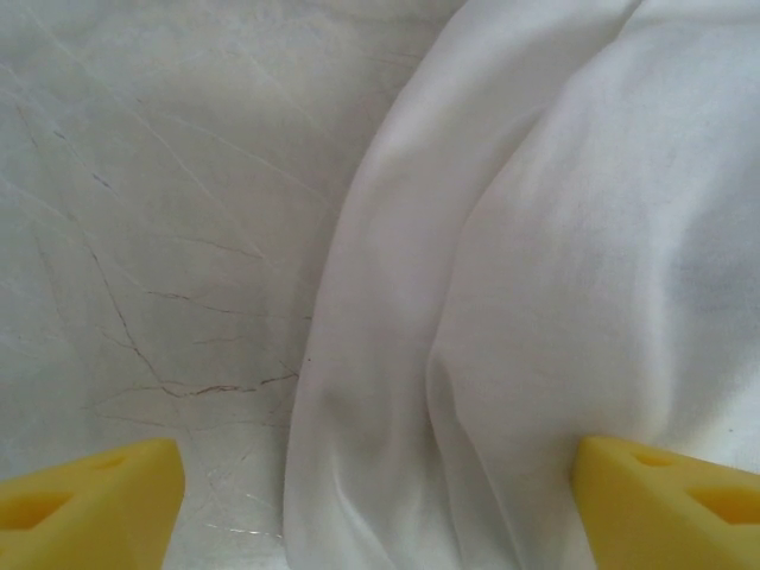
1. how far do I still have to push forward to be even with the white cloth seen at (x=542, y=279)
[millimeters] No need to be exact.
24 mm
2. Identify whether the white cloth is left or right of the gripper in the image.
Right
3. Along the gripper's own up/down axis, how far is the white cloth from the gripper's pointing line, in millimeters? No need to be exact.
Up by 29 mm
